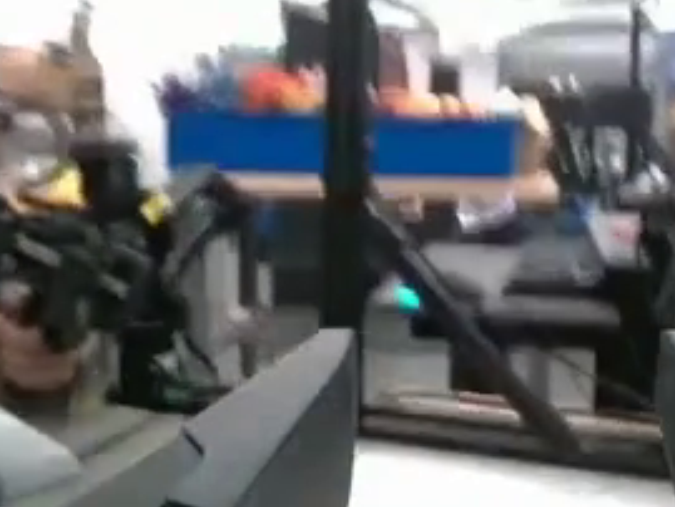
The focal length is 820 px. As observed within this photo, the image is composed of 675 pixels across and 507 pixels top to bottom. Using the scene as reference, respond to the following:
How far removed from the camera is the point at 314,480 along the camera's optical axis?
0.291 ft

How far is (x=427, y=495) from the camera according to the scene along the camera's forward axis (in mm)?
728

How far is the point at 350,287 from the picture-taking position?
77.7 centimetres

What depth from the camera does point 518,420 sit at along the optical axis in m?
0.824

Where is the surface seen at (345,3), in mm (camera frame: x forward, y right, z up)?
(728, 9, 227)

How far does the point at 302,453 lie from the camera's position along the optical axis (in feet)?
0.274

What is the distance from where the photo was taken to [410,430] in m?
0.846

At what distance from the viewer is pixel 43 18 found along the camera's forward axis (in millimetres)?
3727

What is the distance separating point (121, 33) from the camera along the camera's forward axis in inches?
147.65

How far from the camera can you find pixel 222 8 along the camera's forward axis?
376.6cm

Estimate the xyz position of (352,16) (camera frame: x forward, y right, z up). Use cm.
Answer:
(73.0, 1.6, 21.6)
